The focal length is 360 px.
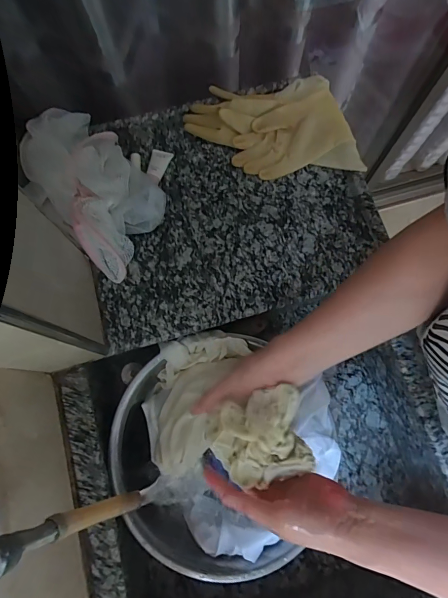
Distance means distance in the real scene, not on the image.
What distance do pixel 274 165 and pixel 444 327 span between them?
0.404 m

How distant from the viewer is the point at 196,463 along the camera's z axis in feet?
1.818

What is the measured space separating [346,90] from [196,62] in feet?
4.340

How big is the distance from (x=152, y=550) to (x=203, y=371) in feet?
0.892

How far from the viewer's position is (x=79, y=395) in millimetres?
534

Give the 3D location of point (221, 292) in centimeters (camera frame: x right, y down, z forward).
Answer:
(-0.4, -1.1, 56.9)

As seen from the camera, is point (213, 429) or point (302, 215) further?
point (302, 215)

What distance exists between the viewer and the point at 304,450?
15.92 inches

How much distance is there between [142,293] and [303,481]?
349 millimetres

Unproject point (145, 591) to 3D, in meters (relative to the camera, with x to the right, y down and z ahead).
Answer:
(-0.132, 0.492, 0.601)

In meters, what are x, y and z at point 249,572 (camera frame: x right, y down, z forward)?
(0.038, 0.403, 0.526)

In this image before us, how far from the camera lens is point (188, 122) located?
619mm

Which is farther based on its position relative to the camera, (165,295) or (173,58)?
(173,58)

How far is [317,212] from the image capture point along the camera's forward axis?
23.61 inches

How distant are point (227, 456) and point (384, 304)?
241 millimetres

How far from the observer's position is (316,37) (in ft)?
4.702

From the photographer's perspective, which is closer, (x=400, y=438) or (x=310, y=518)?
(x=310, y=518)

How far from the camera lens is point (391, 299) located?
0.353 meters

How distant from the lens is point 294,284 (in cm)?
57.0

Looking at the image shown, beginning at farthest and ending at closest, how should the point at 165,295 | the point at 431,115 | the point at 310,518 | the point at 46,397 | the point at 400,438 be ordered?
the point at 431,115
the point at 400,438
the point at 165,295
the point at 46,397
the point at 310,518

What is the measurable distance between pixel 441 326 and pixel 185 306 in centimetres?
35.3

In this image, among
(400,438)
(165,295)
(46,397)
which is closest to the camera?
(46,397)

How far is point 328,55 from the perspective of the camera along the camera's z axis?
1530 mm
